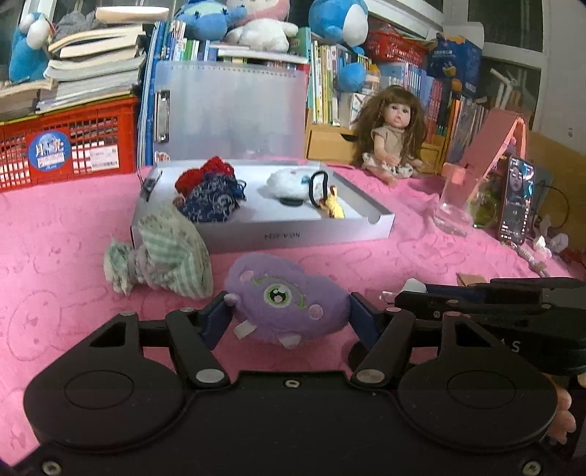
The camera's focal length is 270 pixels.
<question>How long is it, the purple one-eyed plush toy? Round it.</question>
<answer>Approximately 7 cm.</answer>
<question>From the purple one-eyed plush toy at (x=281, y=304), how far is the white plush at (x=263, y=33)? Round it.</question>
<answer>Just about 60 cm.</answer>
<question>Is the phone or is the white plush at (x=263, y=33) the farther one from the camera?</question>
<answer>The white plush lies farther out.</answer>
